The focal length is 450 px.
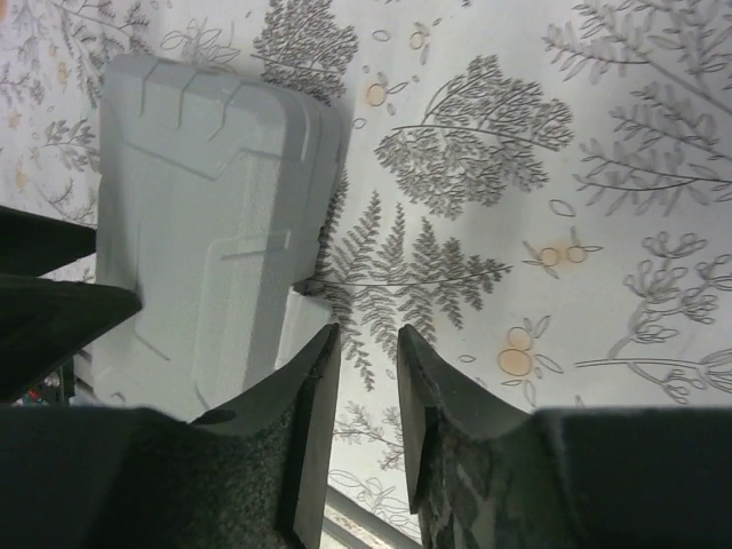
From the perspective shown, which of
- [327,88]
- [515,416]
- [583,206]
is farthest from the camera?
[327,88]

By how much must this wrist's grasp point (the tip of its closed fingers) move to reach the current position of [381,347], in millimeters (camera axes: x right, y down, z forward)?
(6, 12, 56)

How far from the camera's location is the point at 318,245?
20.5 cm

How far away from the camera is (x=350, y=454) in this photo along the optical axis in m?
0.227

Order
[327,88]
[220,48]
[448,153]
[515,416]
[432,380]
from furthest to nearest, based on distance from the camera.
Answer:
[220,48], [327,88], [448,153], [432,380], [515,416]

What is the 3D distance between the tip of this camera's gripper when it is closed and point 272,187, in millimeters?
63

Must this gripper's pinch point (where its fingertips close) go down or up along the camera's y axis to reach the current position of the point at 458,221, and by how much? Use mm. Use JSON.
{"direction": "up", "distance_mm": 41}

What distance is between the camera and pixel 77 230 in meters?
0.253

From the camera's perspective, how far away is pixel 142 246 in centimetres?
20.7

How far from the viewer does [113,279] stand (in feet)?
0.740

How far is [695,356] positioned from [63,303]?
240 millimetres

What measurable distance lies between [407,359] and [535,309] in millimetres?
74

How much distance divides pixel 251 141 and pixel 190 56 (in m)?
0.120

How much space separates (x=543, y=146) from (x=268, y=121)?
0.096 meters

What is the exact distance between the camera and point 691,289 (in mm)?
139

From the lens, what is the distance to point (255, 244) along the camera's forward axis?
0.553 feet

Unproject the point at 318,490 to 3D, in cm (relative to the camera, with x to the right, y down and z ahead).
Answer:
(-1.2, 4.7, 10.1)

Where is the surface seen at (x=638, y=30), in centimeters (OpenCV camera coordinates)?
(8.2, -7.6, 13.5)

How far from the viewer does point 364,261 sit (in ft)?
0.664

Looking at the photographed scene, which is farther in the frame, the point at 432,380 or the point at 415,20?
the point at 415,20

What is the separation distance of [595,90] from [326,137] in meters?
0.098

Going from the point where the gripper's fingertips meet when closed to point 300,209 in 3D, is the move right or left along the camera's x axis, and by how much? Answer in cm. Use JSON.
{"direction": "left", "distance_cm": 2.8}

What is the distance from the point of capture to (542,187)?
0.157 metres

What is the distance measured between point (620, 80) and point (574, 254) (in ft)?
0.187

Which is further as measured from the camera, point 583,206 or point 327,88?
point 327,88

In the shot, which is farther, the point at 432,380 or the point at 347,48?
the point at 347,48

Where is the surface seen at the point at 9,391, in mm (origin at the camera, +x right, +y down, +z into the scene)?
(-152, 47, 187)
